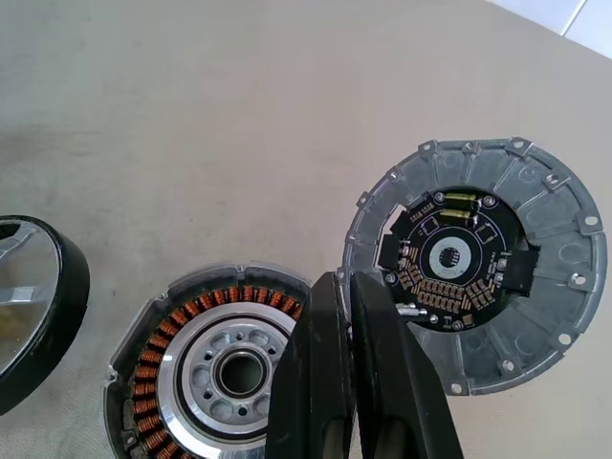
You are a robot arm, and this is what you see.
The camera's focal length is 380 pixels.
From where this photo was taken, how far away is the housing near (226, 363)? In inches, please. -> 5.6
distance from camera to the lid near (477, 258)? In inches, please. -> 5.0
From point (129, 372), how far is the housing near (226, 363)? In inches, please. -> 1.4
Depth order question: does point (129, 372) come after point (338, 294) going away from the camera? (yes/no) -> Yes.
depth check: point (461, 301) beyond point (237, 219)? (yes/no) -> No.
